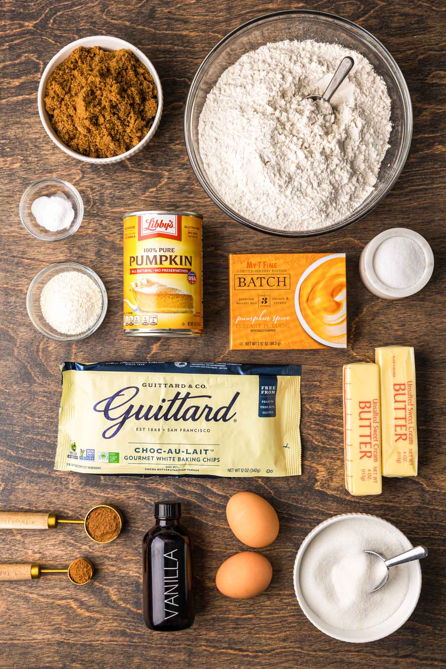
- Let me know whether the glass mixing bowl at column 303, row 31 exceeds 100 mm in width.
1: No
2: Yes
- 2
- how long is the stick of butter at column 362, row 428 actually, not in the image
1: 120 mm
2: 211 mm
3: 372 mm
4: 653 mm
- 1
- How long is the can of pumpkin puree at column 162, row 274 from one end to the other?
1: 33 mm
2: 60 mm
3: 110 mm
- 3
- How far does the dark glass bottle at column 168, row 571 extend at its longest?
1: 117 mm
2: 217 mm
- 1
- The can of pumpkin puree at column 162, row 274 is how far from the camera?
1: 468 mm
2: 244 mm
- 1
- For a two-finger grasp, how wide is the white ceramic bowl at column 376, row 628?
1: 113 mm
2: 72 mm
- 1
